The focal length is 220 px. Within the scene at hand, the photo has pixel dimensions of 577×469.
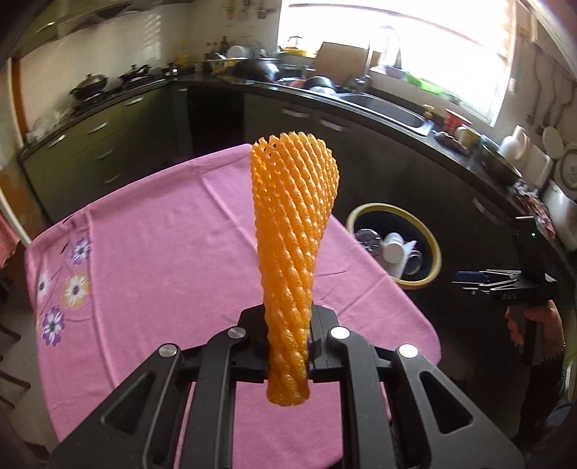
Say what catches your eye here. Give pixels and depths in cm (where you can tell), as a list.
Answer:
- sink (386, 104): 85.9 cm
- stove (109, 96)
- pink tablecloth (173, 245): 31.4 cm
- orange foam net sleeve (294, 230)

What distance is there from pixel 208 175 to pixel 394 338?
17.42 inches

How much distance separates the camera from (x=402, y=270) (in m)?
0.412

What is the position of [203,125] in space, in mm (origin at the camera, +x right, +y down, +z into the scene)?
(-534, -715, 1225)

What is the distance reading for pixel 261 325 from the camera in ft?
0.272

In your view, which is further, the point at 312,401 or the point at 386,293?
the point at 386,293

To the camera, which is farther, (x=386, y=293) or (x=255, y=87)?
(x=255, y=87)

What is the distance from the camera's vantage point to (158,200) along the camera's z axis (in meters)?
0.378

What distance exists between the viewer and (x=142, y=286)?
0.260 m

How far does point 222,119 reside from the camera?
108.0cm

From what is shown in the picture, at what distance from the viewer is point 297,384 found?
0.066m

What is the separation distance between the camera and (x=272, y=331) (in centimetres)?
7.4

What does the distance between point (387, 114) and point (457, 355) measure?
4.236 feet

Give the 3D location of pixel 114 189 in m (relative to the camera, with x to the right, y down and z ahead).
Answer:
(-1.321, -0.365, 1.305)

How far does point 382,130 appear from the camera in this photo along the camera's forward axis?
605 mm

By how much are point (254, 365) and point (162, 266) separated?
27.9 centimetres

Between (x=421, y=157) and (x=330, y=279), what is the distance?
21.15 inches

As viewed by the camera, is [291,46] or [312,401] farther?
[291,46]
